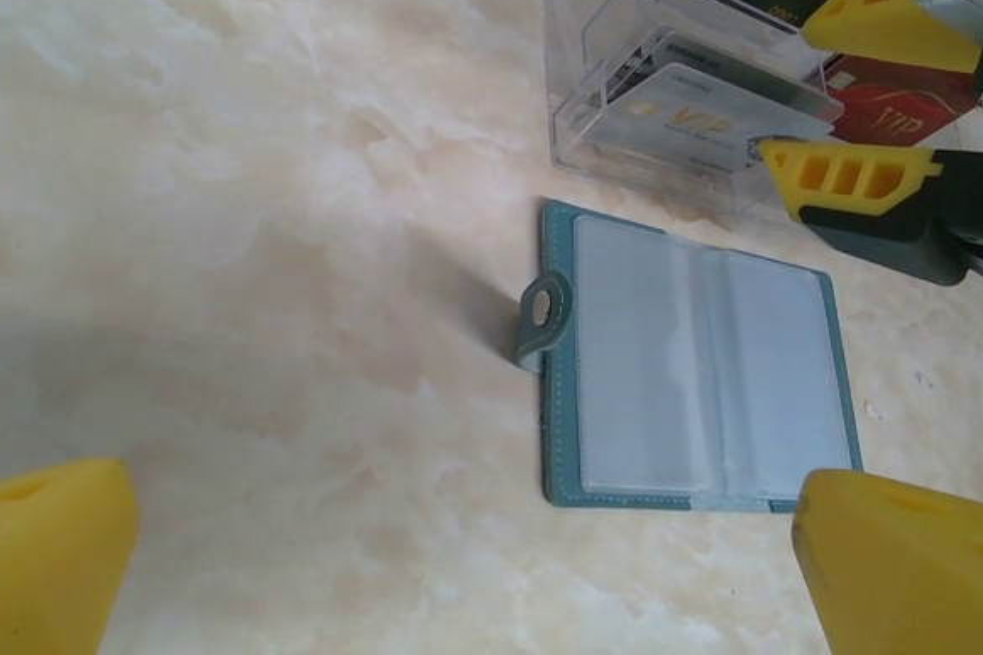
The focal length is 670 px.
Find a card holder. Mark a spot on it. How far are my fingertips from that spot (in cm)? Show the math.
Where the fingertips would meet: at (466, 497), depth ≈ 9.4 cm
Card holder: at (687, 359), depth ≈ 24.0 cm
Ahead = object depth − fingertip depth = 24.0 − 9.4 = 14.6 cm
Right of the fingertips ≈ 8.1 cm
Down from the fingertips ≈ 0.4 cm
Distance = √(ahead² + right² + down²) = √(14.6² + 8.1² + 0.4²) = 16.7 cm
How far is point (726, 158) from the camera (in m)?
0.271
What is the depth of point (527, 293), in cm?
22.3
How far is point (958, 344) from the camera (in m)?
0.352
